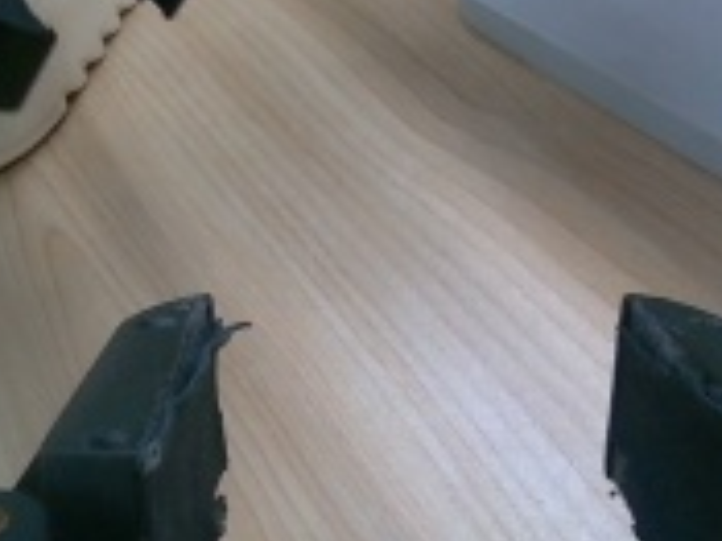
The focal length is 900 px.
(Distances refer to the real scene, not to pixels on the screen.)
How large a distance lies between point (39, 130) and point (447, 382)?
0.554ft

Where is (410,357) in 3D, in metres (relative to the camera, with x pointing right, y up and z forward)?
(0.012, -0.022, 0.223)

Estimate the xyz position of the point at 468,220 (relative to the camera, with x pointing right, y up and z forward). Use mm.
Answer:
(29, 13, 247)

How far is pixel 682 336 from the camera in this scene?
3.54 inches

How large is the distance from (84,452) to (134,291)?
0.619ft

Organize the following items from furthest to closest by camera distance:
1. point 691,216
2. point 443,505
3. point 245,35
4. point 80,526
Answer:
point 245,35 → point 691,216 → point 443,505 → point 80,526

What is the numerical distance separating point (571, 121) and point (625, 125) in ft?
0.050

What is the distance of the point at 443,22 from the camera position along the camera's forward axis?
304 mm

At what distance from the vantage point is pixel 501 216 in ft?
0.806

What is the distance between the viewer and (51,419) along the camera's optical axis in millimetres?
230

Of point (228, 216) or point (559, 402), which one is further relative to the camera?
point (228, 216)

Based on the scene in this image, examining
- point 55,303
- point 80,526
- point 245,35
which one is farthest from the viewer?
point 245,35

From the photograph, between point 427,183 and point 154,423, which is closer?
point 154,423

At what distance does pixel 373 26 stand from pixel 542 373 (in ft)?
0.491

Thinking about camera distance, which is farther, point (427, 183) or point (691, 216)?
point (427, 183)

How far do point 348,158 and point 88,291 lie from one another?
8.5cm

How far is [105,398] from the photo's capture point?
0.079 m

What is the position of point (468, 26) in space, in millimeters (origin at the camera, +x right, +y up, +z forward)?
(35, 80, 300)

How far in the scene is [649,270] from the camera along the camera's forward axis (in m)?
0.226

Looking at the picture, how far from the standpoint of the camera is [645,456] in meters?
0.092

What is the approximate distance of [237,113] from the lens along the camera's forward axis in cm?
29.4

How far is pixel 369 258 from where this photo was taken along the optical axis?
9.64 inches
